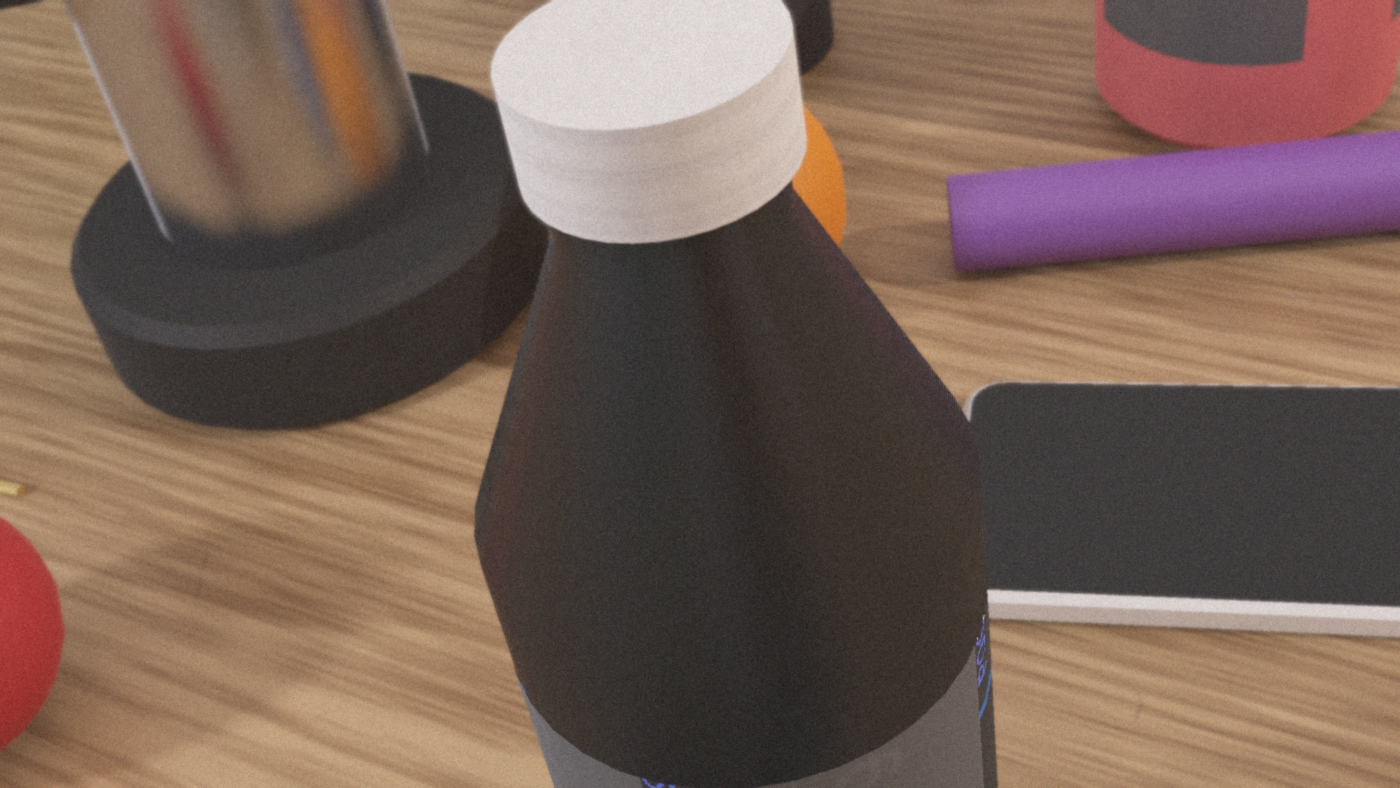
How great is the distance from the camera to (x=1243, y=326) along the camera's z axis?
421mm

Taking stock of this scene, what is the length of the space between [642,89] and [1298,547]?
240 mm

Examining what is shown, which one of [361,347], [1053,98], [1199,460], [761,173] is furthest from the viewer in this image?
[1053,98]

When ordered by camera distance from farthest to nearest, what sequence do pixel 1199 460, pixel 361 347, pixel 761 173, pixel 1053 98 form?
pixel 1053 98, pixel 361 347, pixel 1199 460, pixel 761 173

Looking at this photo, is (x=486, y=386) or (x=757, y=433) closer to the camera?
(x=757, y=433)

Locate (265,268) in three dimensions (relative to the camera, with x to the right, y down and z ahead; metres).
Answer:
(-0.111, -0.032, 0.439)

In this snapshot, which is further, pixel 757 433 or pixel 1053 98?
pixel 1053 98

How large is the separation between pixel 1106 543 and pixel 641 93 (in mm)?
230

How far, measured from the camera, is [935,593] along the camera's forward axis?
0.19 m

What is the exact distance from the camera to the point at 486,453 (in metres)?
0.43

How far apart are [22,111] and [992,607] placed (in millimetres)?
405

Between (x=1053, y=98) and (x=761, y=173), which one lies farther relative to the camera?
(x=1053, y=98)

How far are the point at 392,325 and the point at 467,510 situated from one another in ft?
0.17

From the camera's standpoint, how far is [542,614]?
7.56 inches

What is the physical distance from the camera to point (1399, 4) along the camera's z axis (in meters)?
0.46

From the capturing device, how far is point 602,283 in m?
0.17

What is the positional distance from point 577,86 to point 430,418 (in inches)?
11.15

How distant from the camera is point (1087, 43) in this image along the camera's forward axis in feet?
1.73

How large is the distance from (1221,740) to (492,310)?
214mm

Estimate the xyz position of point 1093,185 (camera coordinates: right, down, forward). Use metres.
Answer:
(0.099, -0.052, 0.432)

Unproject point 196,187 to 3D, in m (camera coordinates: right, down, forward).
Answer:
(-0.124, -0.051, 0.424)

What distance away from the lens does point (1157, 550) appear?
36.0 cm

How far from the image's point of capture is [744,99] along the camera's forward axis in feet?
0.53
